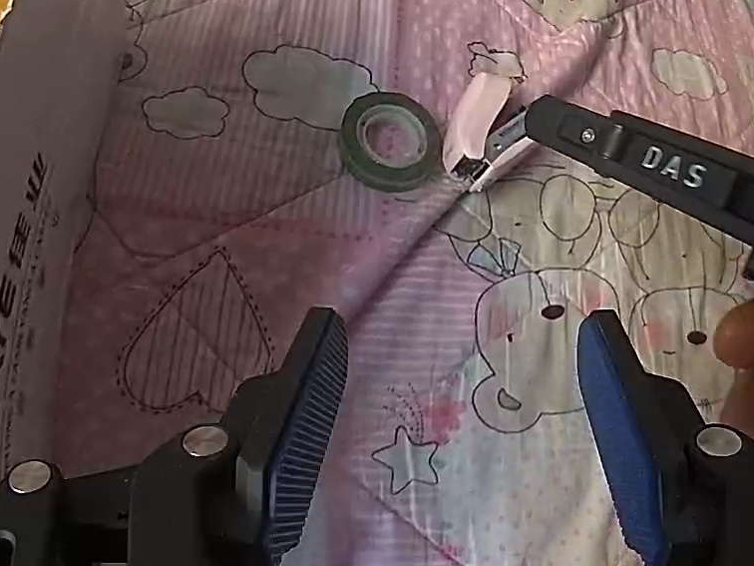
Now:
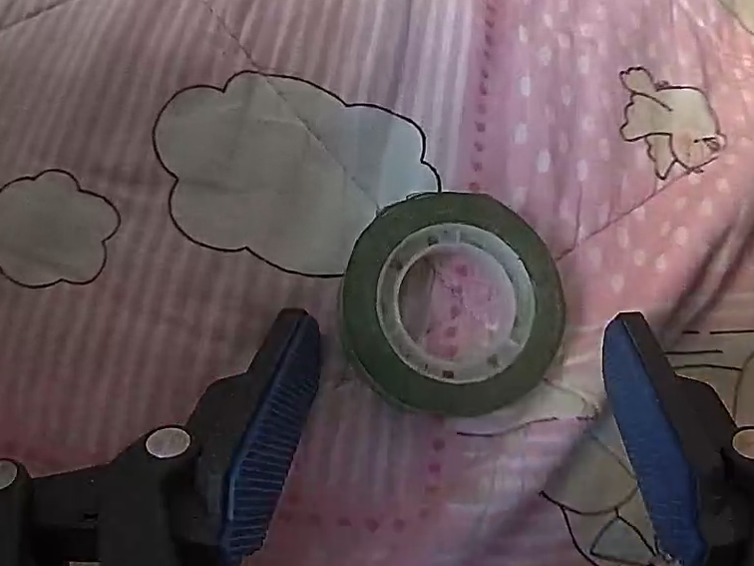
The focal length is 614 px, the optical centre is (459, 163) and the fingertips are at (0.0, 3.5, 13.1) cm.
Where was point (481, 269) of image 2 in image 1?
[403, 124]
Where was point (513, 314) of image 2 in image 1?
[418, 144]
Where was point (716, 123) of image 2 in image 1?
[522, 69]
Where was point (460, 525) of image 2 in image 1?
[398, 239]
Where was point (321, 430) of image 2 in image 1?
[332, 195]
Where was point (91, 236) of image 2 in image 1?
[215, 115]
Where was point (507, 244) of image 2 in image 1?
[412, 114]
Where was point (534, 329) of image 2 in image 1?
[427, 150]
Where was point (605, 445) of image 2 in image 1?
[468, 210]
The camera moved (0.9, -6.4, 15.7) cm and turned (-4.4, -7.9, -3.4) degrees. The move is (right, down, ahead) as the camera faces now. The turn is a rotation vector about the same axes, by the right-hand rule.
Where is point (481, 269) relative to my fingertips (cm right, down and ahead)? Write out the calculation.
Match in image 1: (403, 124)
Lens distortion: small
Corrected for the turn = (403, 124) rotated by (4.4, 7.9, 3.4) degrees = (492, 76)
Shift in y = 76 - 269 = -193 px
Pixels from centre = 76 - 163 = -87 px
Depth = (focal length * move down - pixels from centre * move ahead) / shift = (614 * (-6.4) - (-87) * 15.7) / (-193) = (-3929.6 - (-1365.9)) / (-193) = -2563.7 / (-193) = 13.3 cm
Right of the camera = (x - centre x) * depth / focal length = (481 - 459) * 13.3 / 614 = 0.5 cm
Down from the camera = (y - centre y) * depth / focal length = (269 - 163) * 13.3 / 614 = 2.3 cm
Offset = (right, down, depth) - fingertips = (0.5, 2.3, 13.3) - (0.0, 3.5, 13.1) = (0.5, -1.2, 0.2) cm
Is that point where the fingertips would close? maybe
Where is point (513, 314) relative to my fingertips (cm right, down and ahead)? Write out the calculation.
Match in image 1: (418, 144)
Lens distortion: small
Corrected for the turn = (418, 144) rotated by (4.4, 7.9, 3.4) degrees = (505, 97)
Shift in y = 97 - 314 = -217 px
Pixels from centre = 97 - 163 = -66 px
Depth = (focal length * move down - pixels from centre * move ahead) / shift = (614 * (-6.4) - (-66) * 15.7) / (-217) = (-3929.6 - (-1036.2)) / (-217) = -2893.4 / (-217) = 13.3 cm
Right of the camera = (x - centre x) * depth / focal length = (513 - 459) * 13.3 / 614 = 1.2 cm
Down from the camera = (y - centre y) * depth / focal length = (314 - 163) * 13.3 / 614 = 3.3 cm
Offset = (right, down, depth) - fingertips = (1.2, 3.3, 13.3) - (0.0, 3.5, 13.1) = (1.2, -0.2, 0.2) cm
Is that point where the fingertips would close? yes
